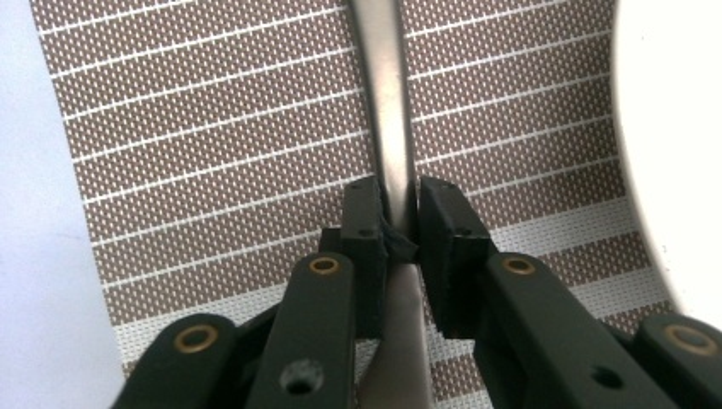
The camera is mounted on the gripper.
the point at 697,218 depth estimate: 81mm
the point at 215,142 to the metal knife at 378,77 straight line: 53mm
range the point at 113,186 to the point at 428,161: 94mm
depth reading for the point at 644,40: 80mm
the metal knife at 378,77 depth (from camera): 96mm
